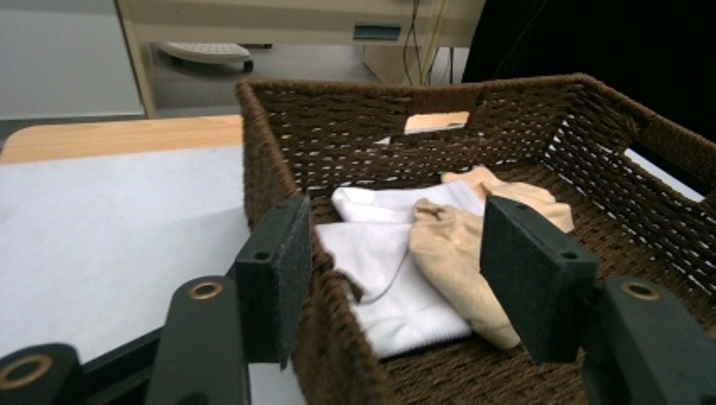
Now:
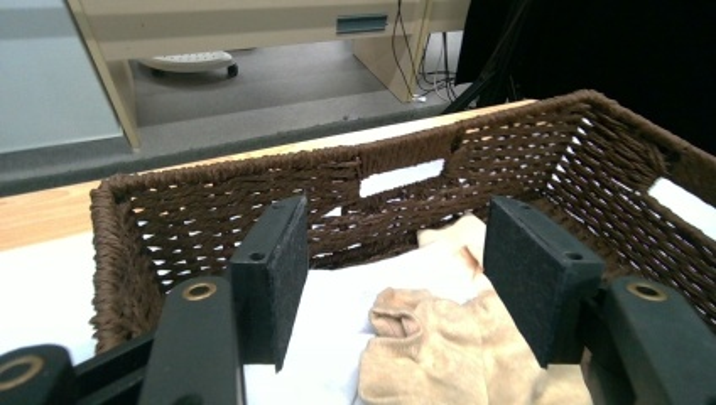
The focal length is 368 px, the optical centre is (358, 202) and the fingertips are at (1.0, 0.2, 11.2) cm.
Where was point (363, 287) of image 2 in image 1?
[401, 204]
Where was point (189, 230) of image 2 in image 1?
[283, 133]
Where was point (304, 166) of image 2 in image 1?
[372, 95]
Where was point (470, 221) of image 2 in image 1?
[483, 170]
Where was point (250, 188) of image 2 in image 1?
[332, 105]
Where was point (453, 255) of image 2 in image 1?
[471, 190]
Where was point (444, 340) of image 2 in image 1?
[468, 231]
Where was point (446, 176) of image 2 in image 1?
[469, 127]
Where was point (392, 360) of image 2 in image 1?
[432, 237]
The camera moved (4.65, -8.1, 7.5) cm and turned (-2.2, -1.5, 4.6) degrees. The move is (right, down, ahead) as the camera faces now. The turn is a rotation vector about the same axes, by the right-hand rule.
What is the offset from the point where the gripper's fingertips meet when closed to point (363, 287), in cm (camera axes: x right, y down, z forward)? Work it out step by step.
In image 1: (401, 204)
Lens distortion: small
Corrected for the turn = (401, 204) rotated by (2.2, 1.5, -4.6) degrees = (410, 186)
Disparity in y = 186 - 287 = -101 px
Pixels from centre = 186 - 202 = -16 px
Depth = (focal length * move down - pixels from centre * move ahead) / disparity = (368 * (-8.1) - (-16) * 7.5) / (-101) = (-2980.8 - (-120)) / (-101) = -2860.8 / (-101) = 28.3 cm
Right of the camera = (x - centre x) * depth / focal length = (363 - 358) * 28.3 / 368 = 0.4 cm
Down from the camera = (y - centre y) * depth / focal length = (287 - 202) * 28.3 / 368 = 6.5 cm
From the fingertips = (right, down, depth) - fingertips = (0.4, 6.5, 28.3) - (1.0, 0.2, 11.2) = (-0.6, 6.3, 17.1) cm
Between the fingers? no
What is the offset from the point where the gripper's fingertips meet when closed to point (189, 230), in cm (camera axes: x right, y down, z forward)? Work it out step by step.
In image 1: (283, 133)
Lens distortion: small
Corrected for the turn = (283, 133) rotated by (2.2, 1.5, -4.6) degrees = (287, 125)
Disparity in y = 125 - 230 = -105 px
Pixels from centre = 125 - 202 = -77 px
Depth = (focal length * move down - pixels from centre * move ahead) / disparity = (368 * (-8.1) - (-77) * 7.5) / (-105) = (-2980.8 - (-577.5)) / (-105) = -2403.3 / (-105) = 22.9 cm
Right of the camera = (x - centre x) * depth / focal length = (189 - 358) * 22.9 / 368 = -10.5 cm
Down from the camera = (y - centre y) * depth / focal length = (230 - 202) * 22.9 / 368 = 1.7 cm
From the fingertips = (right, down, depth) - fingertips = (-10.5, 1.7, 22.9) - (1.0, 0.2, 11.2) = (-11.5, 1.5, 11.7) cm
Between the fingers? no
